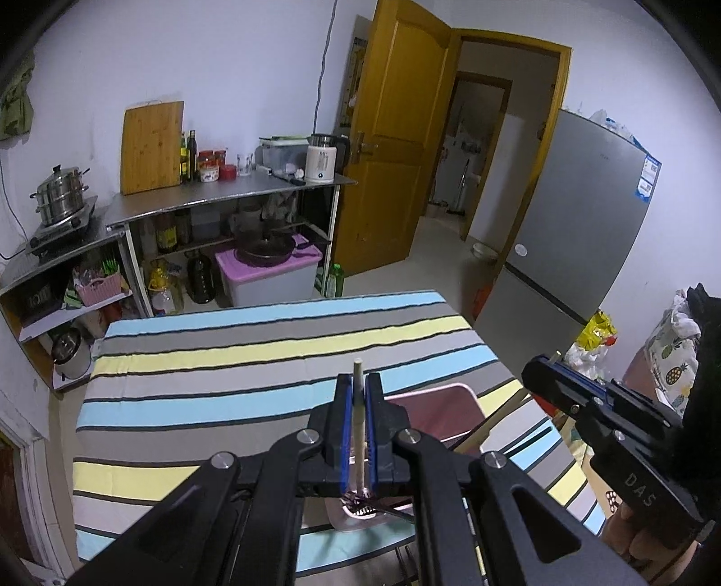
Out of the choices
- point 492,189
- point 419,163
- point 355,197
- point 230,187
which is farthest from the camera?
point 492,189

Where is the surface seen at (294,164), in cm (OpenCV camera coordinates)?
(-32.4, -75.4, 127.7)

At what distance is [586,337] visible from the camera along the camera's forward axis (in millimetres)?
1020

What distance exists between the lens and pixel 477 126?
2.900 m

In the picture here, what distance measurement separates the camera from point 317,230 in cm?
154.8

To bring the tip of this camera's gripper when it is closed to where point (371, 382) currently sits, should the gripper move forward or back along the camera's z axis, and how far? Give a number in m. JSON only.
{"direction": "back", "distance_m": 0.018}

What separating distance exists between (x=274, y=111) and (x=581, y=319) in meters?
1.843

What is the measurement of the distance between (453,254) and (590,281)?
1.841 meters

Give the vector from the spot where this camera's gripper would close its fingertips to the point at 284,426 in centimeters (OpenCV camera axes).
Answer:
(-9.4, 11.6, 19.9)

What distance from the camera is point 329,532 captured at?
234mm

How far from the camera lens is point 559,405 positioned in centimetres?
10.9

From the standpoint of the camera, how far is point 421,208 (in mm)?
2050

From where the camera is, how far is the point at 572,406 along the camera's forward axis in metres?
0.101

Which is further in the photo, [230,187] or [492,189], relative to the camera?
[492,189]

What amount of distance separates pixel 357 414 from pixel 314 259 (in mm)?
1384

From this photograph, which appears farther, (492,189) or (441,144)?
(441,144)

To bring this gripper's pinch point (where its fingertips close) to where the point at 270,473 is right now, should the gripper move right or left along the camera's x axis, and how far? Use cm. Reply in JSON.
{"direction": "left", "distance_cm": 2.3}

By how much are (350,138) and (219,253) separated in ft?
3.047

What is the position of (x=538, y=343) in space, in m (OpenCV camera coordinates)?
(0.839, 0.156, 1.077)

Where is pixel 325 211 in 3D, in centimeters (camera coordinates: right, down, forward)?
(-17.7, -55.7, 149.4)

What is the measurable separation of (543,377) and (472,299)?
2.064m

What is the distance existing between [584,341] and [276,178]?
173.4cm

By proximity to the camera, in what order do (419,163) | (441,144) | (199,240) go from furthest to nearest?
(441,144) > (419,163) > (199,240)

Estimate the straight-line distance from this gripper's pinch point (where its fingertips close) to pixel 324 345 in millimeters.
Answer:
339

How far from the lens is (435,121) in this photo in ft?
5.037

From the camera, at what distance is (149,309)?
0.975 m
